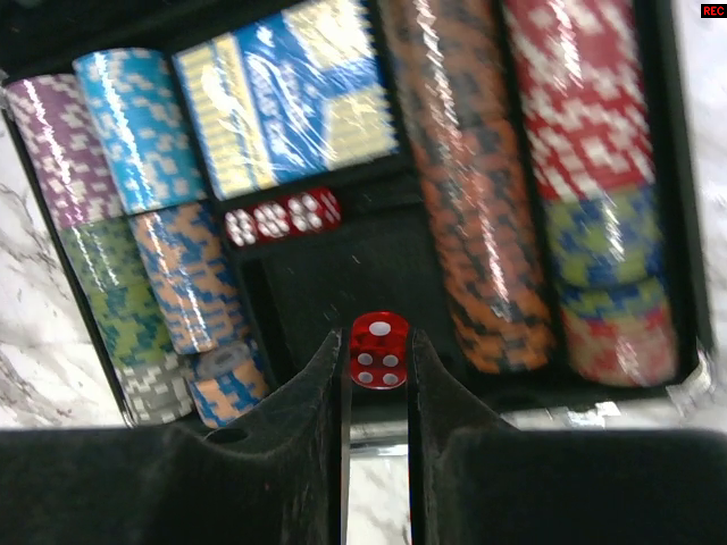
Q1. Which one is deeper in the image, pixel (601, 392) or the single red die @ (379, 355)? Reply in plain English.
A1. Of the single red die @ (379, 355) and pixel (601, 392), the one sitting further away is pixel (601, 392).

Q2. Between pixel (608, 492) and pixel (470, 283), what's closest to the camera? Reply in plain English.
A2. Of the two, pixel (608, 492) and pixel (470, 283), the one nearest the camera is pixel (608, 492).

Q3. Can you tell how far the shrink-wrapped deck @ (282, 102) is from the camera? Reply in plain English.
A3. Relative to the camera, the shrink-wrapped deck @ (282, 102) sits at a depth of 21.2 centimetres.

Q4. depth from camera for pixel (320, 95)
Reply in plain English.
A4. In camera coordinates, pixel (320, 95) has a depth of 20.5 centimetres.

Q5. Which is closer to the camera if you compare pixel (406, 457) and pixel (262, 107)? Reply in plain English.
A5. Depth-wise, of pixel (406, 457) and pixel (262, 107), the nearer is pixel (262, 107).

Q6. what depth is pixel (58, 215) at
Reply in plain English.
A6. Measured from the camera, pixel (58, 215) is 24.6 centimetres away.

